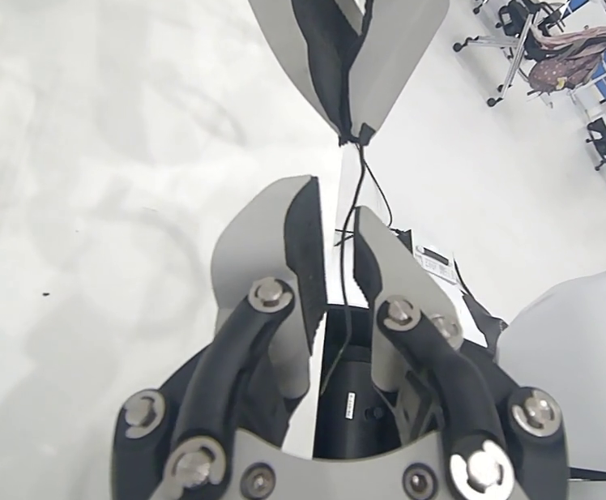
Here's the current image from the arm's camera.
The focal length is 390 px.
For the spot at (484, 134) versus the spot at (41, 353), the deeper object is the spot at (484, 134).
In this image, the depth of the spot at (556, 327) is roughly 14.2 in.
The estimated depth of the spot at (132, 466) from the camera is 2.8 in.
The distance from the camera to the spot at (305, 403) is 9.6 in.
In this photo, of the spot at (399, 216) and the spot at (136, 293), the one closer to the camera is the spot at (136, 293).
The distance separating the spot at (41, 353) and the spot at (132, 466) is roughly 5.0 in.
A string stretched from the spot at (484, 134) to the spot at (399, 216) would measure 49.9 in.
